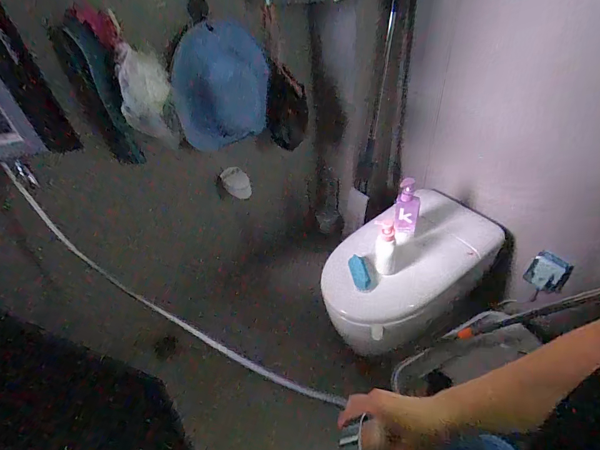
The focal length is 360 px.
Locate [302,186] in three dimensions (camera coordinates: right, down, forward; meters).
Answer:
(0.008, -0.145, 1.348)

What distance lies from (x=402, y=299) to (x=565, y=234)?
613mm

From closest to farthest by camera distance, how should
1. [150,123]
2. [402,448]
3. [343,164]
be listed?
[402,448]
[150,123]
[343,164]

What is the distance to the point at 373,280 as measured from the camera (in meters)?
1.19

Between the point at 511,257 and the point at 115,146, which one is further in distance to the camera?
the point at 511,257

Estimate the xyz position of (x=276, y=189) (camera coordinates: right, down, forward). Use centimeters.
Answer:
(-9.1, -13.6, 137.7)

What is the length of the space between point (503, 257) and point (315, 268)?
27.21 inches

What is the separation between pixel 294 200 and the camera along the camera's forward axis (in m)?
1.43

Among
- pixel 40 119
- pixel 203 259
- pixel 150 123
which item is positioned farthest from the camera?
pixel 203 259

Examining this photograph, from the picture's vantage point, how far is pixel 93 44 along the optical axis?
0.86m

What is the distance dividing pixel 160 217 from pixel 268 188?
40.6cm

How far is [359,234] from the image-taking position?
135.1cm

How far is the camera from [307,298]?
147.7 cm

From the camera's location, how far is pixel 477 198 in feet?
4.33

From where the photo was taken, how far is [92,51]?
86.7cm

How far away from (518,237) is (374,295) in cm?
57.3

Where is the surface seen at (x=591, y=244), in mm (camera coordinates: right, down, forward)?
(967, 63, 1182)

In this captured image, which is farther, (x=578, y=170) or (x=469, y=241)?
(x=469, y=241)

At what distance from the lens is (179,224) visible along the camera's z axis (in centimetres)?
136.7

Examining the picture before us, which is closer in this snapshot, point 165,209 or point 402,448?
point 402,448

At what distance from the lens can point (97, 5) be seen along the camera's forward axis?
2.729 feet

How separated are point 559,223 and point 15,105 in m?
1.53

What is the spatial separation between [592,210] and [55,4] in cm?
159.9
